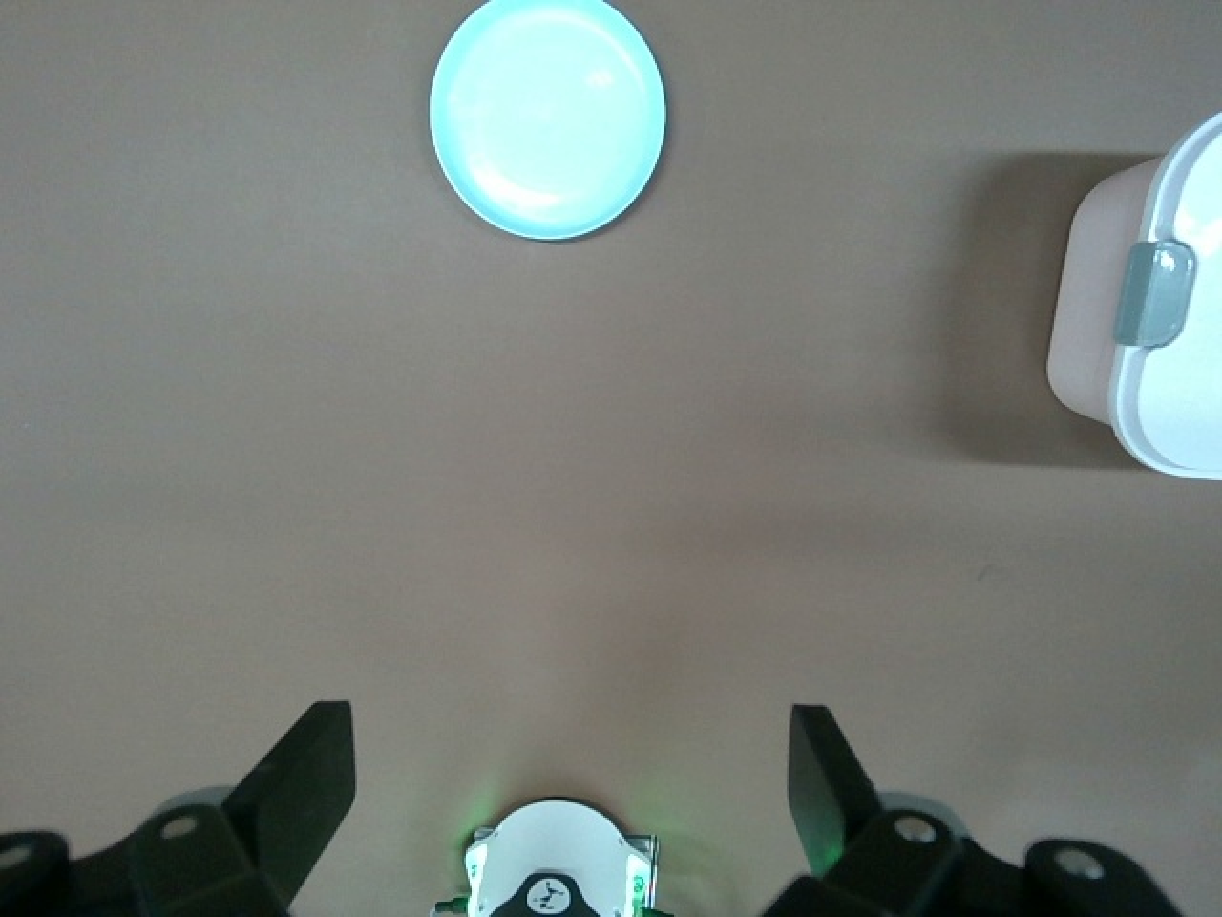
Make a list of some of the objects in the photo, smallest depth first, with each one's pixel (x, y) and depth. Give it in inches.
1. white plastic container: [1137, 339]; 18.6 in
2. light blue plate: [547, 117]; 23.1 in

